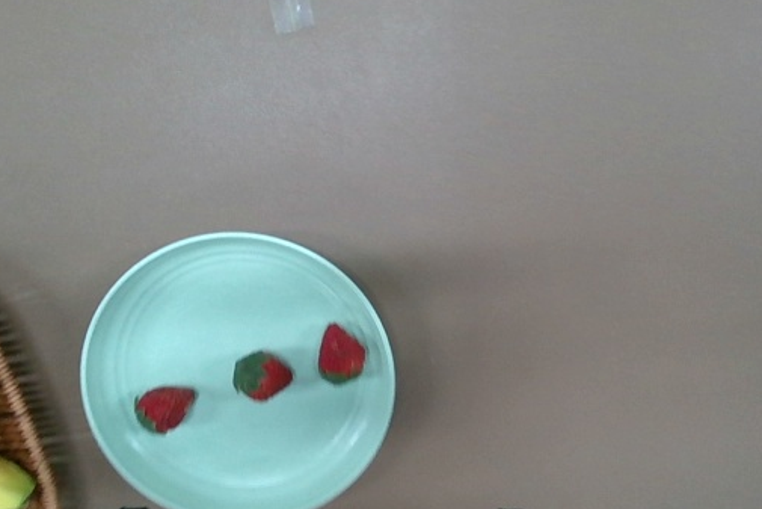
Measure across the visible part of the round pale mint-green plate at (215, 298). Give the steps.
Physical size ≈ 19.8 cm
Opposite edges: (82, 379), (394, 379)
Apparent size = 394 - 82 = 312 px
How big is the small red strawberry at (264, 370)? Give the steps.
Physical size ≈ 3.0 cm
Opposite edges: (243, 392), (278, 358)
Apparent size = √((278 - 243)² + (392 - 358)²) = 49 px
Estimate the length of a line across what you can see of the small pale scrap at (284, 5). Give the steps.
Physical size ≈ 2.4 cm
Opposite edges: (270, 8), (310, 0)
Apparent size = √((310 - 270)² + (8 - 0)²) = 41 px
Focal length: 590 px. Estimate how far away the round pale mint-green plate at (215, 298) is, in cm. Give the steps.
Distance from the camera = focal length · physical size / apparent size = 590 · 19.8 / 312 = 37.4 cm
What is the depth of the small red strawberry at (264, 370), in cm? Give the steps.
Distance from the camera = focal length · physical size / apparent size = 590 · 3.0 / 49 = 36.1 cm
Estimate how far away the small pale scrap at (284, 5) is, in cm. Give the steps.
Distance from the camera = focal length · physical size / apparent size = 590 · 2.4 / 41 = 34.5 cm
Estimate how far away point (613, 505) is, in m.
0.437
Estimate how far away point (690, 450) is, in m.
0.430
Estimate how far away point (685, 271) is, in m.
0.398
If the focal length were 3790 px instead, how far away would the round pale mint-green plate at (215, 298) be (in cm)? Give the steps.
Distance from the camera = focal length · physical size / apparent size = 3790 · 19.8 / 312 = 240.5 cm
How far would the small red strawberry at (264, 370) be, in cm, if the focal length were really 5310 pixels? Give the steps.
Distance from the camera = focal length · physical size / apparent size = 5310 · 3.0 / 49 = 325.1 cm
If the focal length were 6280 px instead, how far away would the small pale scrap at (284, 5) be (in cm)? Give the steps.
Distance from the camera = focal length · physical size / apparent size = 6280 · 2.4 / 41 = 367.6 cm
